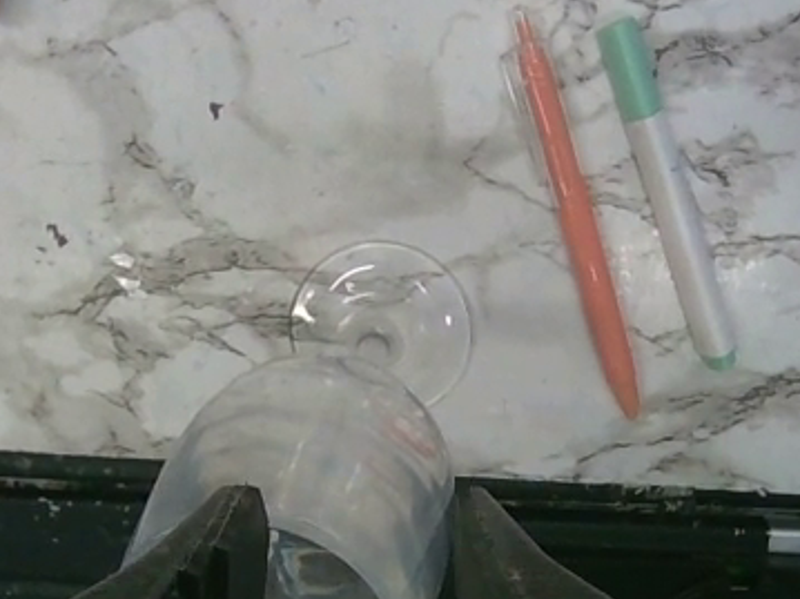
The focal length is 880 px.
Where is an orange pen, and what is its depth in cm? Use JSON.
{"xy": [533, 92], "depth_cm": 28.4}
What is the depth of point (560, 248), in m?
0.31
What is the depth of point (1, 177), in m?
0.32
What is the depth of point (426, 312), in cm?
32.1
